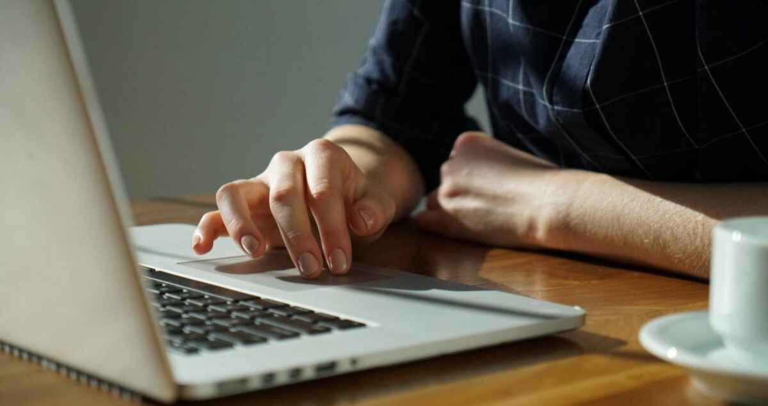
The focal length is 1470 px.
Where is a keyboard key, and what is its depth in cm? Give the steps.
Position in the image: (198, 286)
Endpoints: (146, 275), (253, 296)
Size in the image = √((253 - 146)² + (296 - 275)²) = 109 px
Real size ≈ 5.3 cm
Distance = focal length × real size / size in the image = 1470 × 5.3 / 109 = 71.5 cm
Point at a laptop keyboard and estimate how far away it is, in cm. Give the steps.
Position in the image: (230, 315)
Endpoints: (153, 303), (363, 326)
Size in the image = √((363 - 153)² + (326 - 303)²) = 211 px
Real size ≈ 9.3 cm
Distance = focal length × real size / size in the image = 1470 × 9.3 / 211 = 64.8 cm
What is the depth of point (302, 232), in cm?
77.1
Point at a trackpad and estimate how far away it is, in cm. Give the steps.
Position in the image: (280, 272)
Endpoints: (180, 263), (388, 278)
Size in the image = √((388 - 180)² + (278 - 263)²) = 209 px
Real size ≈ 11.0 cm
Distance = focal length × real size / size in the image = 1470 × 11.0 / 209 = 77.4 cm
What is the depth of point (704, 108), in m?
0.88
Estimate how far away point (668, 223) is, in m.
0.85
